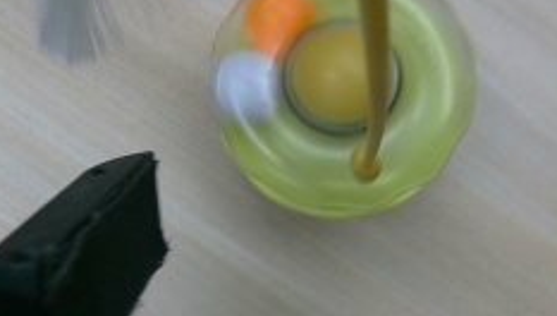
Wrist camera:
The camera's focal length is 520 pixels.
The depth at the surface at <240, 190> is 214 millimeters.
The camera is separated from the surface at <113, 312> by 81 millimeters.
A straight line from the surface at <13, 104> to the round yellow-green plastic toy at <345, 84> would be 139 millimeters long.
The round yellow-green plastic toy at <345, 84> and the surface at <13, 104> differ in depth, and the closer of them is the round yellow-green plastic toy at <345, 84>.
The camera sees the surface at <445, 39> at a depth of 161 millimeters.
Between the surface at <283, 130> and the surface at <96, 41>, the nearer to the camera turns out to be the surface at <283, 130>.
From the viewpoint of this photo, the surface at <424, 101> is 160 millimeters away.
